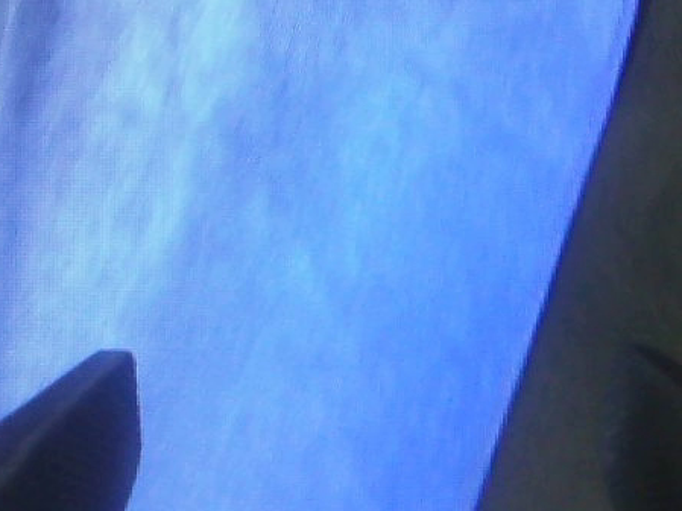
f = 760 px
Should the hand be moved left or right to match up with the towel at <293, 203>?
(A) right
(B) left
(B) left
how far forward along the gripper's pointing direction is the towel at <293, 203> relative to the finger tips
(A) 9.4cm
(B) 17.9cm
(B) 17.9cm
